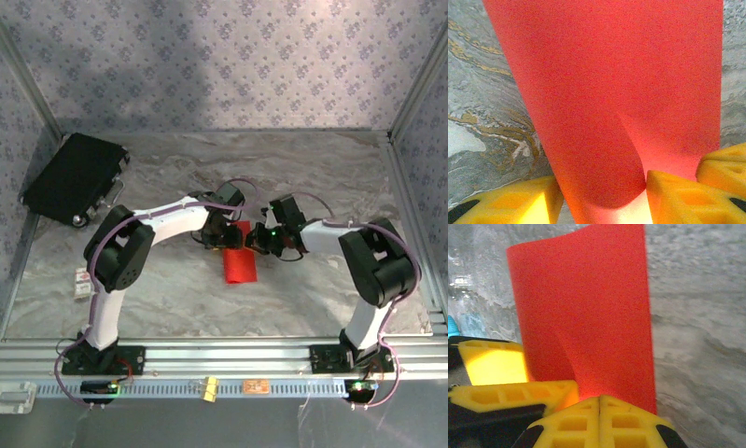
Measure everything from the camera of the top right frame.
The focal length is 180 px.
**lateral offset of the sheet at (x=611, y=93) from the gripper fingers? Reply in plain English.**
My estimate is 4 millimeters to the right.

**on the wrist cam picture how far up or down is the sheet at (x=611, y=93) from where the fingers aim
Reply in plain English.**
46 millimeters up in the wrist view.

